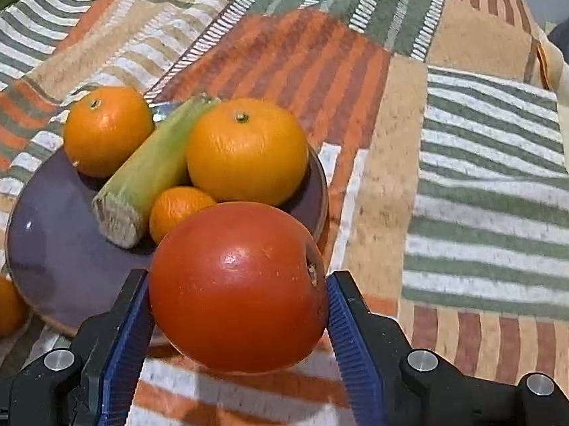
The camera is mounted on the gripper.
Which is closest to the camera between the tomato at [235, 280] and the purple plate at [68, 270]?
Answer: tomato
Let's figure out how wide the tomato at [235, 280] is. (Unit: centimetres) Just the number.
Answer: 4.5
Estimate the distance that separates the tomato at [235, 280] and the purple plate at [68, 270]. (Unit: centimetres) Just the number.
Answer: 15.7
